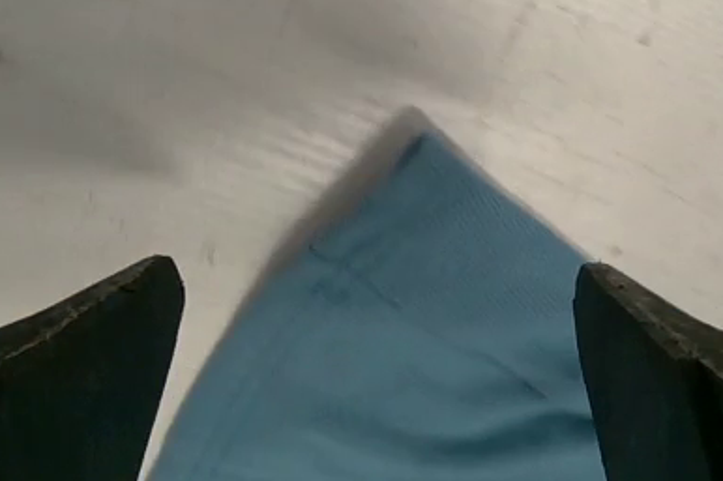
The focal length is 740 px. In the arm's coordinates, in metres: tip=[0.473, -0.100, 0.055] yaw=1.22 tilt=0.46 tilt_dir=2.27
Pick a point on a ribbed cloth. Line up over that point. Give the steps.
Ribbed cloth: pixel (379, 470)
Where the gripper would land: (342, 192)
Offset right in the picture ≈ 0.008 m
Offset up in the picture ≈ -0.104 m
Picture right, in the arm's axes = (cos(yaw), sin(yaw)) = (cos(1.22), sin(1.22)) = (0.344, 0.939)
Picture up, in the arm's axes = (-sin(yaw), cos(yaw)) = (-0.939, 0.344)
Move = offset right × picture right + offset up × picture up = 0.008 × (0.344, 0.939) + (-0.104) × (-0.939, 0.344) = (0.100, -0.028) m
Target = tip + move = (0.473, -0.100) + (0.100, -0.028) = (0.573, -0.128) m
Length of the move = √(0.100² + (-0.028)²) = 0.104 m
Already lined up (within 0.02 m)? 0.104 ≥ 0.02, so no
